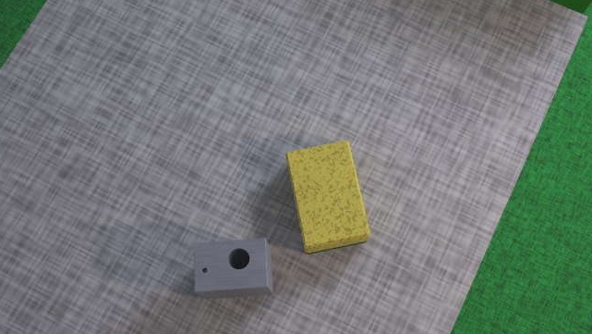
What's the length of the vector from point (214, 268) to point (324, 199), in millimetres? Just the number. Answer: 123
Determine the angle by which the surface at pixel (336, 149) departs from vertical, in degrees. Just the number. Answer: 89
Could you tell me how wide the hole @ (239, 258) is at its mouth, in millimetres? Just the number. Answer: 19
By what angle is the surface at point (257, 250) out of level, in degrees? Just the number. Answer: 0
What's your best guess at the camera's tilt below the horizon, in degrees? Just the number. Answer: 71
